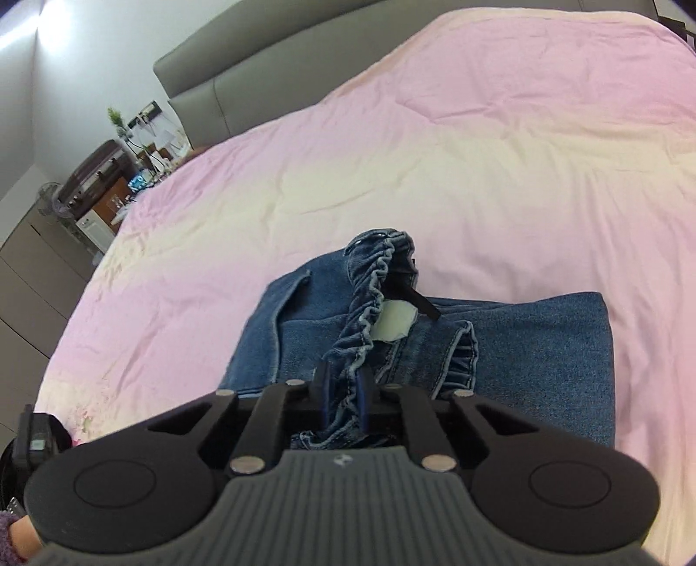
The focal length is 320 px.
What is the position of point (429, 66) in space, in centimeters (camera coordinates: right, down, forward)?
(18.5, -47.3, 53.7)

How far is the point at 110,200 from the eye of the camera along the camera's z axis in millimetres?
1439

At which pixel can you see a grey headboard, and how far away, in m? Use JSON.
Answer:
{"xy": [261, 65], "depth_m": 0.863}

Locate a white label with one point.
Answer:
(394, 325)

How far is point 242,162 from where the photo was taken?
701 mm

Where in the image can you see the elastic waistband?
[370,305]

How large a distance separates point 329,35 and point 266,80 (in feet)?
0.874

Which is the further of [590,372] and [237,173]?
[237,173]

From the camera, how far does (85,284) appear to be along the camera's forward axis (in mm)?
2227

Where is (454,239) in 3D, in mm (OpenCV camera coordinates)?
(123, -58, 335)

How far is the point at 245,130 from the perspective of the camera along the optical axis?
1.008 m

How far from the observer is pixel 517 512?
39 mm

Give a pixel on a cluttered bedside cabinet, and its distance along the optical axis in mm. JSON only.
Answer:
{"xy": [105, 210], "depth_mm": 1434}

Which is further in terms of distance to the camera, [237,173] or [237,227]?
[237,173]

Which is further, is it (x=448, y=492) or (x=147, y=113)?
(x=147, y=113)

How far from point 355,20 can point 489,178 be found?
29.08 inches

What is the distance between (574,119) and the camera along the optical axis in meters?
0.339

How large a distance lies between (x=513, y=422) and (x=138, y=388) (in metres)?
0.525

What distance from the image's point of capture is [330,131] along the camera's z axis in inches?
24.14

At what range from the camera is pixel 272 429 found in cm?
6.9

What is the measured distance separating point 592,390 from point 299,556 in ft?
0.795
